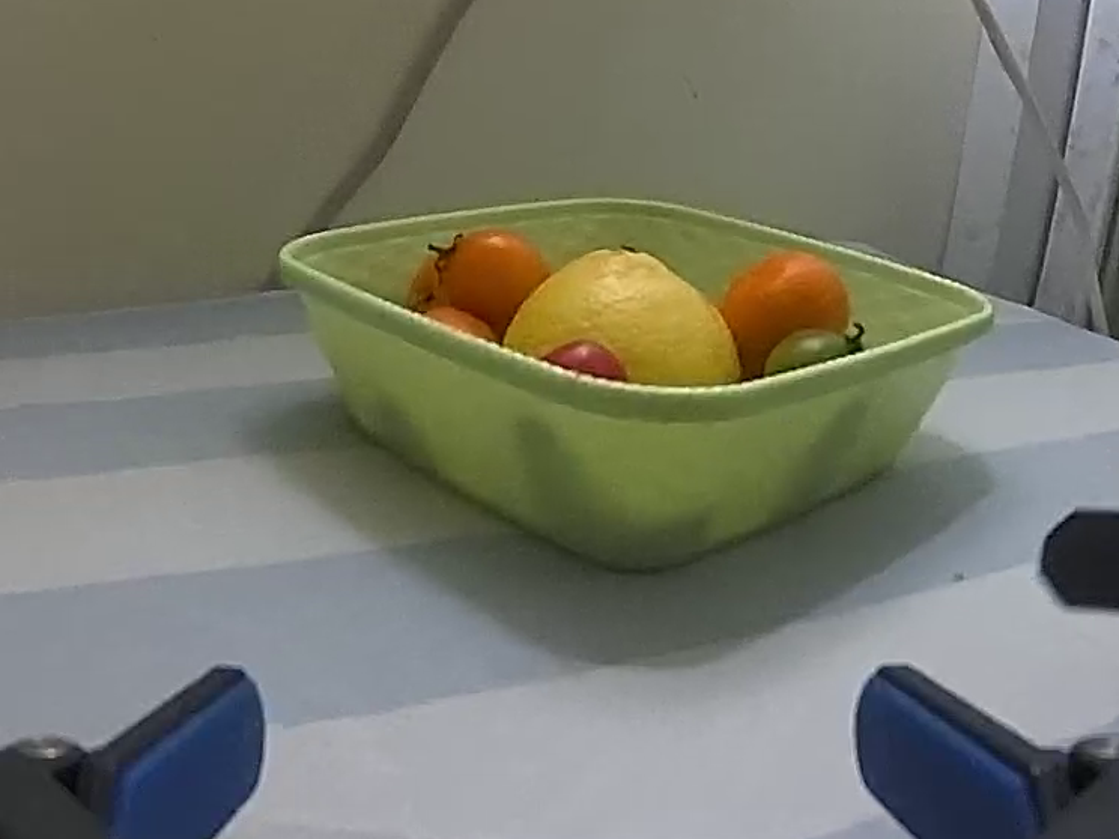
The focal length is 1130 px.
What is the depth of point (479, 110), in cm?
51.1
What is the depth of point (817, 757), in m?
0.21
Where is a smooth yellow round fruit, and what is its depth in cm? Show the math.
Location: (618, 296)
Opposite edges: (533, 290), (734, 344)
Apparent size = √((734 - 533)² + (344 - 290)²) = 208 px
Actual size ≈ 5.4 cm
Distance from the camera = focal length · actual size / apparent size = 1130 · 5.4 / 208 = 29.3 cm
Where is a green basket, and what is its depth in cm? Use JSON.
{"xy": [635, 480], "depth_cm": 25.1}
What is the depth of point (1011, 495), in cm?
32.5
